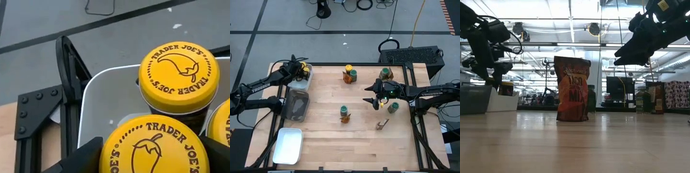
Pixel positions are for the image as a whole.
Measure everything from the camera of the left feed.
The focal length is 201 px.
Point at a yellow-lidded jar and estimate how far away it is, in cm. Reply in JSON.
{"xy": [153, 163], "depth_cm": 8.4}
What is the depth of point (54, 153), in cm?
23.7
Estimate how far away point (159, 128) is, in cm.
9.0
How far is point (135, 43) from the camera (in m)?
1.35
